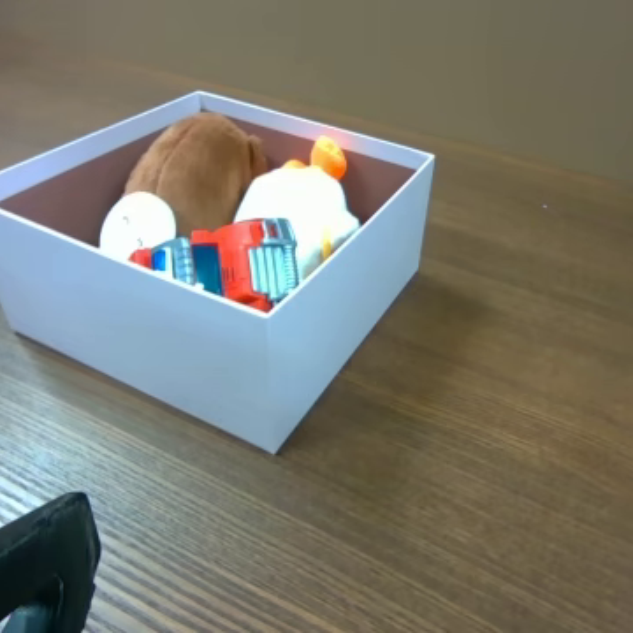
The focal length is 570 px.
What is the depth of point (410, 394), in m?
0.329
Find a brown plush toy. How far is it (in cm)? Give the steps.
Location: (201, 164)
Edge pixels: (153, 142), (238, 199)
Size in pixels = sqrt((238 - 153)^2 + (199 - 142)^2) = 102 px
True size ≈ 6.1 cm
Distance from the camera = focal length * true size / size in pixels = 570 * 6.1 / 102 = 34.1 cm
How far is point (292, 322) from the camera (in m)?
0.247
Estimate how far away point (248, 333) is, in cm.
23.5
